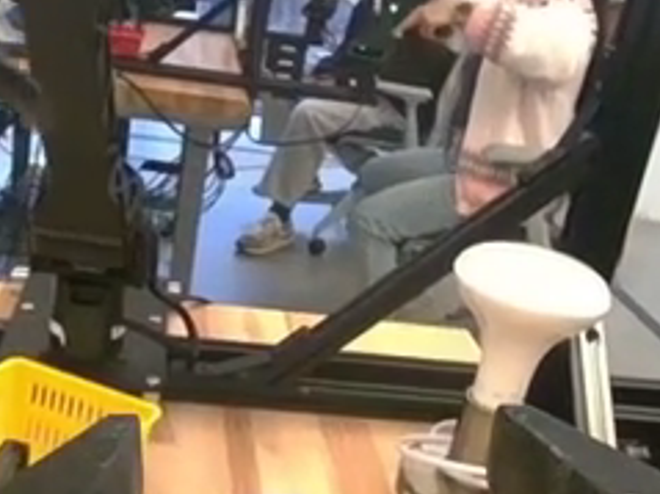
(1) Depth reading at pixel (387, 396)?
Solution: 0.700 m.
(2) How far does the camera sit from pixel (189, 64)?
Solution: 1.969 m.
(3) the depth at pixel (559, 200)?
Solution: 0.656 m.
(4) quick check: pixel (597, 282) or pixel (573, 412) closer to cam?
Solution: Pixel (597, 282).
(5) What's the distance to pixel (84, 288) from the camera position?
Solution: 0.633 m.
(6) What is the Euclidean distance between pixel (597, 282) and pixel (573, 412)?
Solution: 0.149 m.
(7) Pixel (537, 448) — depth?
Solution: 0.094 m.
